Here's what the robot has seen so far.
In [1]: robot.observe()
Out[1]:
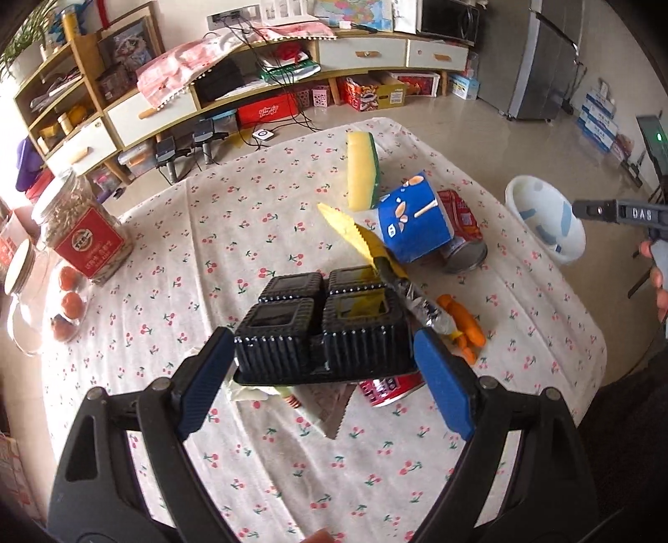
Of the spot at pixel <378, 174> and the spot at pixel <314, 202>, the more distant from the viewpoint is the spot at pixel <314, 202>.
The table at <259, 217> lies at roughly 30.6cm from the camera.
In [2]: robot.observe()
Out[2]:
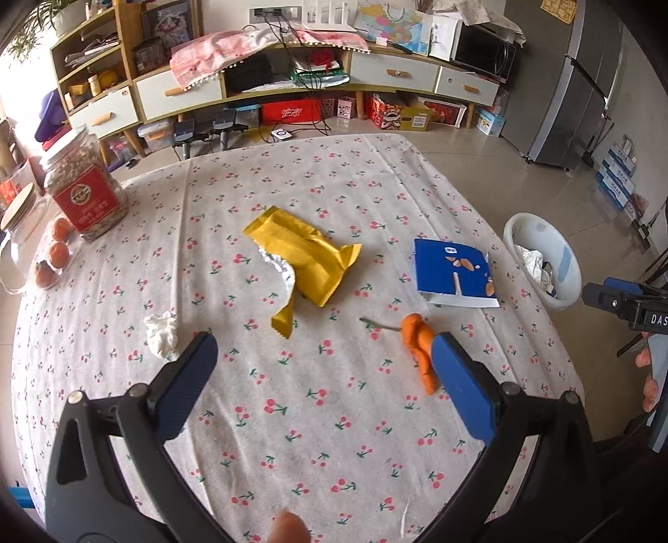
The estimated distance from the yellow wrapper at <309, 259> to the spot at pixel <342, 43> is 105.4cm.
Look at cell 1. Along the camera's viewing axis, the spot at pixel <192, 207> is 32.2cm out.
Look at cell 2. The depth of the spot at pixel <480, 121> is 128.7cm.
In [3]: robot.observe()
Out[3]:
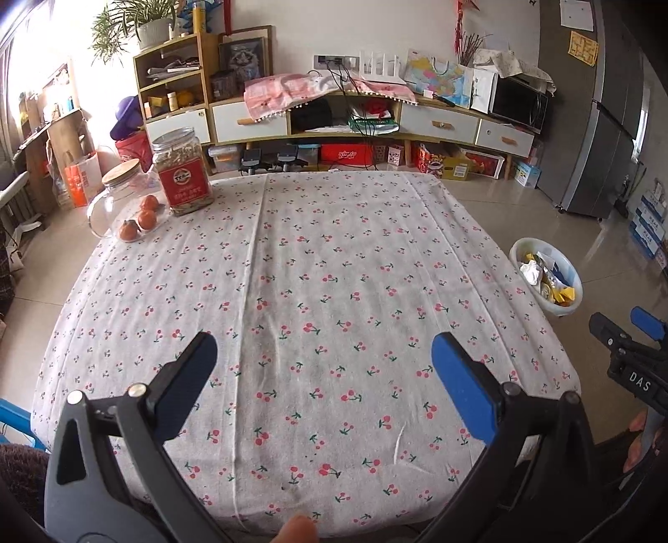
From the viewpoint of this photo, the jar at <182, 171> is 37.9cm away.
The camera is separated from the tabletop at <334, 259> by 34.9cm.
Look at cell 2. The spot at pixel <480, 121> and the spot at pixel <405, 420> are 182.9cm apart.
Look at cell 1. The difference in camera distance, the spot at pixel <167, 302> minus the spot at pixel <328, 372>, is 11.2cm.
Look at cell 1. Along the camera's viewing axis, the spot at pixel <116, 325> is 23.2cm out.
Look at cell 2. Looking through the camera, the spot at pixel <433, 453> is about 15.5cm away.
